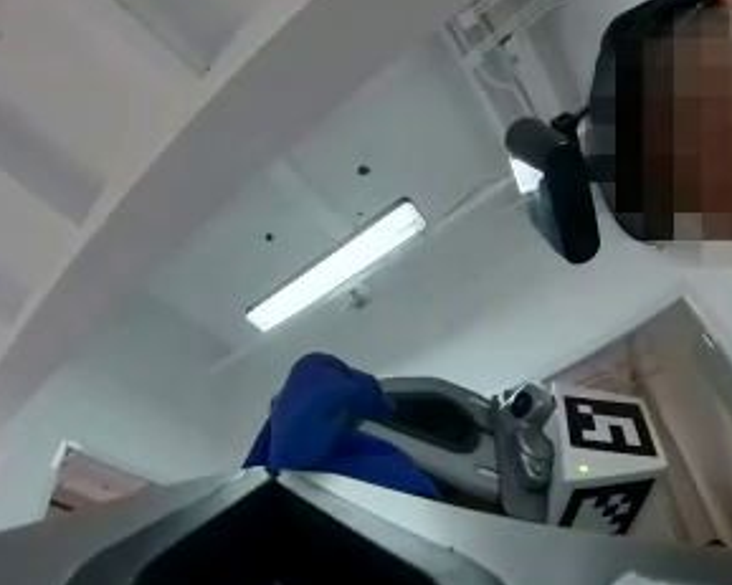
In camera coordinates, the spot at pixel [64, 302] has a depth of 3.3 feet.
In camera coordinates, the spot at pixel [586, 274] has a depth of 7.8 feet.
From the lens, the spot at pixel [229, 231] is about 9.0 feet away.
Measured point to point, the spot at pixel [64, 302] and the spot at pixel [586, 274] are 9.0 feet apart.
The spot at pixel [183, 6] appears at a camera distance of 5.4 feet.
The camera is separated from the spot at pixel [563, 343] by 7.3 feet.
